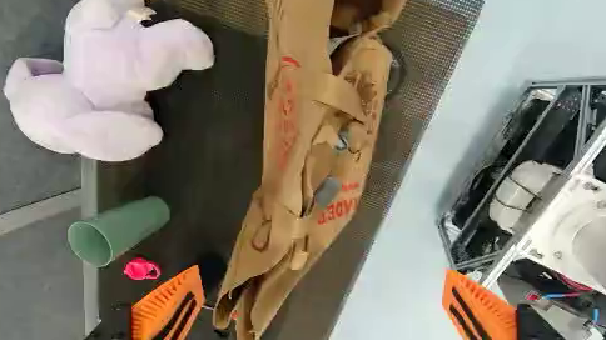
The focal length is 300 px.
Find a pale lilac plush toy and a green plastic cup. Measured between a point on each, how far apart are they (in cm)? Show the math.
Pale lilac plush toy: pixel (112, 69), depth ~ 43.0 cm
Green plastic cup: pixel (118, 231), depth ~ 52.4 cm
Difference in the image plane ~ 24.9 cm
Depth difference = 52.4 - 43.0 = 9.4 cm
Total distance = sqrt(difference in the image plane**2 + depth difference**2) = sqrt(24.9**2 + 9.4**2) = 26.6 cm
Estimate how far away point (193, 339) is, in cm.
80.0
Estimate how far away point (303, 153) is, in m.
0.237
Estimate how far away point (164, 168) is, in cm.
61.9
